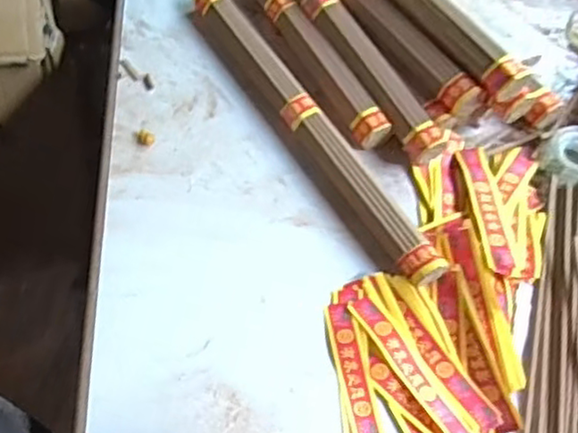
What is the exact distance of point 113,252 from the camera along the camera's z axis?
452 mm

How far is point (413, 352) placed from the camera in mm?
449

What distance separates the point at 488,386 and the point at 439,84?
0.234 m

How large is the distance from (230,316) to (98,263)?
102 mm

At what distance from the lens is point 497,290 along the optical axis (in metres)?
0.491

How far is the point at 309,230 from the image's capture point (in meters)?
0.496

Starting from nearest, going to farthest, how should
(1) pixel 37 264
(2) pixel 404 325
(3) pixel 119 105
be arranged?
1. (2) pixel 404 325
2. (3) pixel 119 105
3. (1) pixel 37 264

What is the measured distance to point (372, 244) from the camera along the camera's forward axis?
49.3cm

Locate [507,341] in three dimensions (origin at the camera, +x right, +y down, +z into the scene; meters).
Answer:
(0.139, 0.086, 0.467)

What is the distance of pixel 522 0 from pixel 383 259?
0.323 metres

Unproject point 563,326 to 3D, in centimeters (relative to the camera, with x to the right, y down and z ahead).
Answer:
(17.7, 7.8, 48.2)

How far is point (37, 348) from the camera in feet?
2.205

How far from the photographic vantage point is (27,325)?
2.268 feet

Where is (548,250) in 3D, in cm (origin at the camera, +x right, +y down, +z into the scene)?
(17.6, 2.9, 51.4)

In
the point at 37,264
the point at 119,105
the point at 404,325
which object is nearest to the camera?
the point at 404,325

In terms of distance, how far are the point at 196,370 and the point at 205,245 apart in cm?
9.8

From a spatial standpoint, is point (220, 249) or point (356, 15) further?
point (356, 15)

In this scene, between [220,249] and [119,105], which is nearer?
[220,249]

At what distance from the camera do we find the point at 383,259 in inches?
19.11

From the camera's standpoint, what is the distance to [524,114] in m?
0.574

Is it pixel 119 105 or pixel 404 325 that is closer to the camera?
pixel 404 325

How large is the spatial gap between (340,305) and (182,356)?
116mm

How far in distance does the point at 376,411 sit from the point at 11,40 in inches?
18.35
